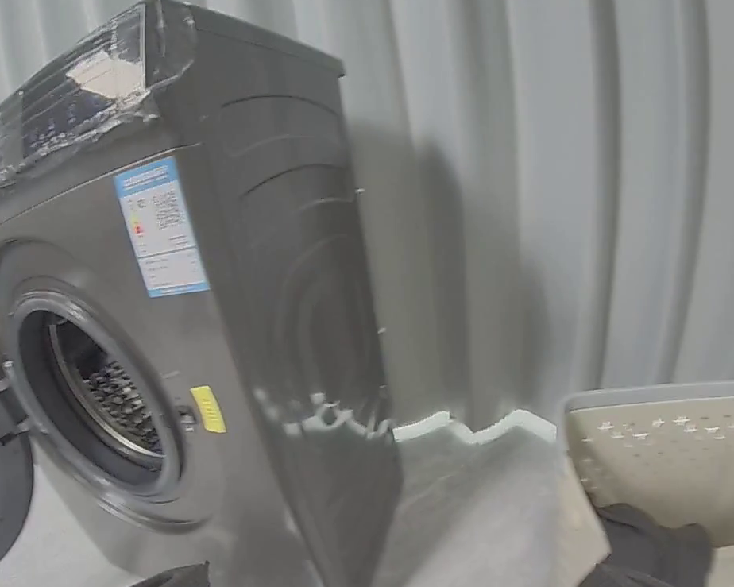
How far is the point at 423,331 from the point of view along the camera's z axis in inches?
37.50

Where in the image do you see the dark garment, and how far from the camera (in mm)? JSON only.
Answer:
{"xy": [652, 549], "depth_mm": 259}

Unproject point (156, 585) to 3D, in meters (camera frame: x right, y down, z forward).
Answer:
(-0.050, 0.064, 0.073)

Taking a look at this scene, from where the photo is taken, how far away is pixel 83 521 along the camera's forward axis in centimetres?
64.4

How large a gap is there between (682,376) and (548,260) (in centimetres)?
44.7

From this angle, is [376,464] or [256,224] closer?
[256,224]

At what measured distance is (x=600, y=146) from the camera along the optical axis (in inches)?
26.63

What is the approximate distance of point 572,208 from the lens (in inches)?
29.33

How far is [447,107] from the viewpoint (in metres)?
0.733

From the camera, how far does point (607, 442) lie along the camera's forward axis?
51.9 centimetres

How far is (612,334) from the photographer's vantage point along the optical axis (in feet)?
2.759

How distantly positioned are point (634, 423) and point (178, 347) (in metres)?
0.594

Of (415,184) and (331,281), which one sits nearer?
(331,281)

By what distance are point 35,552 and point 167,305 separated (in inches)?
39.67

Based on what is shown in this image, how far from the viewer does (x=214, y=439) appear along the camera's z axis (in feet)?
1.322

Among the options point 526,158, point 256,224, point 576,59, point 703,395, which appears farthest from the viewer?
point 526,158

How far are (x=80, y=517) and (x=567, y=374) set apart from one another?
1.074 meters

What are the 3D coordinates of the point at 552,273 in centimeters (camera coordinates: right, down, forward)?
(38.7, -5.0, 82.2)
